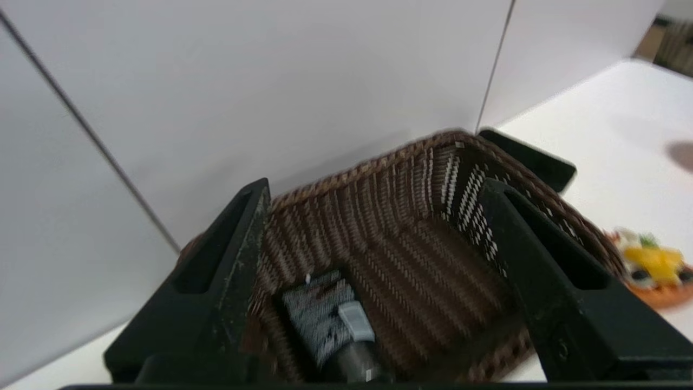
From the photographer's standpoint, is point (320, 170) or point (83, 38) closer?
point (83, 38)

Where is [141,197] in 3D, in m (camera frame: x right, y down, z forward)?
(-0.156, 0.004, 0.269)

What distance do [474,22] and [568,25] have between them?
0.180 metres

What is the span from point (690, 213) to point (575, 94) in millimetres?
228

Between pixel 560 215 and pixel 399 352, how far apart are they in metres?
0.180

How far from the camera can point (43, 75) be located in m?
0.186

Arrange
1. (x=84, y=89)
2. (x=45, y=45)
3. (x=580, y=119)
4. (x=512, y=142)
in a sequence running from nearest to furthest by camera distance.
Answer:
(x=45, y=45), (x=84, y=89), (x=512, y=142), (x=580, y=119)

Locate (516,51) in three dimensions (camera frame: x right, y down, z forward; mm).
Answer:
(199, -162, 398)

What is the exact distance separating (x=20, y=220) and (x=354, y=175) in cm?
24.5

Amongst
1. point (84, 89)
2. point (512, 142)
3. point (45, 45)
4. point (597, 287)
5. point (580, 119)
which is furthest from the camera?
point (580, 119)

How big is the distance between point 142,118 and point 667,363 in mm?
264

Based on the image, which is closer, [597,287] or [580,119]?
[597,287]

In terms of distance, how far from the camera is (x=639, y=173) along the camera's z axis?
437 millimetres

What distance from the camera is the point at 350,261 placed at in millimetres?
365

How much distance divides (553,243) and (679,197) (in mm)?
474

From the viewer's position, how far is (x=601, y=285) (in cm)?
7.7

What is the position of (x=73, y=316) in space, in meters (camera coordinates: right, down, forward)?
(-0.249, 0.115, 0.320)

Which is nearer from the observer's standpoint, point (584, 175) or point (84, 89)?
point (84, 89)

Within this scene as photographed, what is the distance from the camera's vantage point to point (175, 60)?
0.706 feet

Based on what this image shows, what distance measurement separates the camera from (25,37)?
0.172 m

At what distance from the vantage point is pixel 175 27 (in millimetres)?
203

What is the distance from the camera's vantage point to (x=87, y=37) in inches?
7.26

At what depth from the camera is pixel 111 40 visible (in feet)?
0.627
